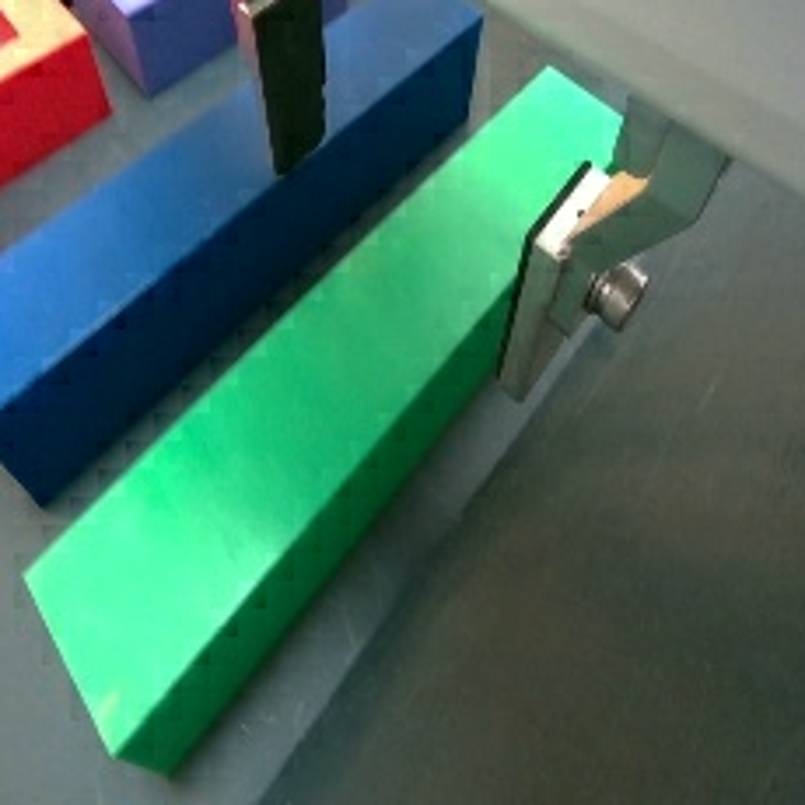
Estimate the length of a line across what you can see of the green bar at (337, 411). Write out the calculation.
Actual size ~ 5.2 cm
Opposite edges: (256, 346), (412, 471)
Apparent size = sqrt((412 - 256)**2 + (471 - 346)**2) = 200 px
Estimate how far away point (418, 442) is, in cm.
15.6
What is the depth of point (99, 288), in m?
0.150
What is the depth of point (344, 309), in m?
0.148
